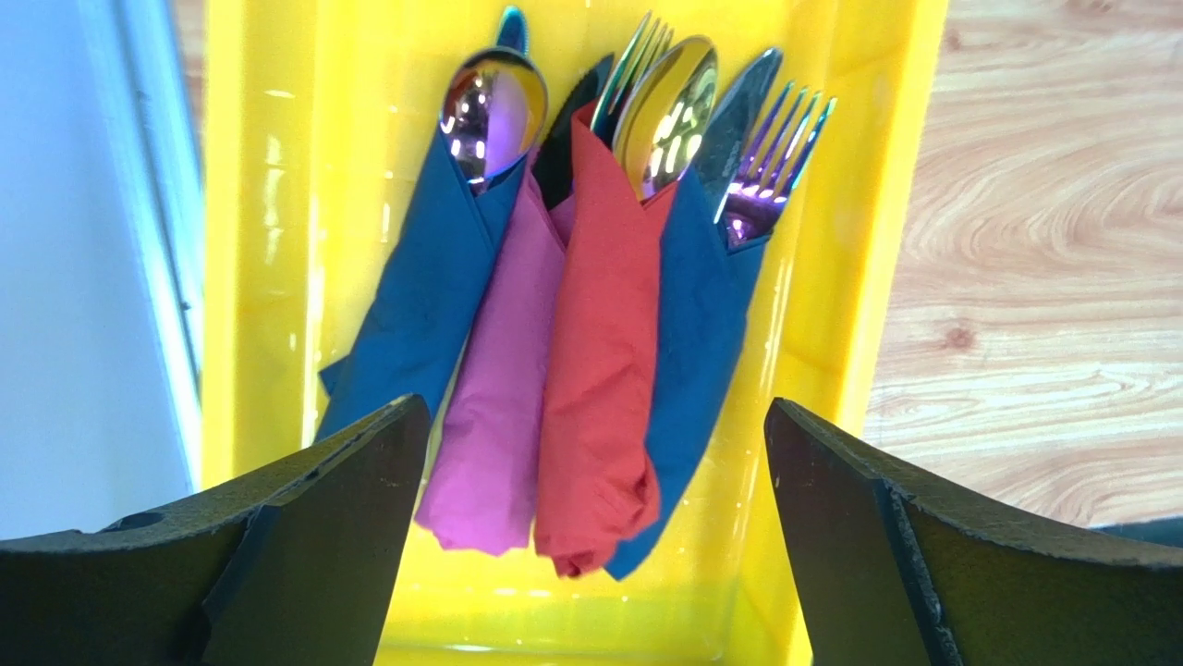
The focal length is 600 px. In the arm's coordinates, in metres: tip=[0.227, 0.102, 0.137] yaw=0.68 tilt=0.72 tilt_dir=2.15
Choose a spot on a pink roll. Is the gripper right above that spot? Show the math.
Pink roll: at (500, 402)
Spot straight below the gripper: (579, 351)
Gap right in the picture ~ -0.033 m
Gap up in the picture ~ -0.026 m
Picture right, in the arm's axes = (cos(yaw), sin(yaw)) = (cos(0.68), sin(0.68)) = (0.778, 0.629)
Picture up, in the arm's axes = (-sin(yaw), cos(yaw)) = (-0.629, 0.778)
Move = gap right * picture right + gap up * picture up = -0.033 * (0.778, 0.629) + (-0.026) * (-0.629, 0.778) = (-0.009, -0.041) m
Target = tip + move = (0.227, 0.102) + (-0.009, -0.041) = (0.218, 0.061) m
Distance to move = sqrt((-0.009)**2 + (-0.041)**2) = 0.042 m
Lined up (within 0.02 m)? 0.042 >= 0.02, so no
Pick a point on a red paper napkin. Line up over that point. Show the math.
Red paper napkin: at (604, 347)
Spot straight below the gripper: (579, 351)
Gap right in the picture ~ 0.010 m
Gap up in the picture ~ 0.001 m
Picture right, in the arm's axes = (cos(yaw), sin(yaw)) = (cos(0.68), sin(0.68)) = (0.778, 0.629)
Picture up, in the arm's axes = (-sin(yaw), cos(yaw)) = (-0.629, 0.778)
Move = gap right * picture right + gap up * picture up = 0.010 * (0.778, 0.629) + 0.001 * (-0.629, 0.778) = (0.007, 0.007) m
Target = tip + move = (0.227, 0.102) + (0.007, 0.007) = (0.234, 0.109) m
Distance to move = sqrt(0.007**2 + 0.007**2) = 0.010 m
Lined up before moving (within 0.02 m)? 0.010 < 0.02, so yes
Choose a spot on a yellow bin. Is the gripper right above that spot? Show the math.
Yellow bin: at (840, 333)
Spot straight below the gripper: (579, 351)
Gap right in the picture ~ 0.103 m
Gap up in the picture ~ 0.008 m
Picture right, in the arm's axes = (cos(yaw), sin(yaw)) = (cos(0.68), sin(0.68)) = (0.778, 0.629)
Picture up, in the arm's axes = (-sin(yaw), cos(yaw)) = (-0.629, 0.778)
Move = gap right * picture right + gap up * picture up = 0.103 * (0.778, 0.629) + 0.008 * (-0.629, 0.778) = (0.075, 0.071) m
Target = tip + move = (0.227, 0.102) + (0.075, 0.071) = (0.302, 0.173) m
Distance to move = sqrt(0.075**2 + 0.071**2) = 0.103 m
Lined up (within 0.02 m)? 0.103 >= 0.02, so no
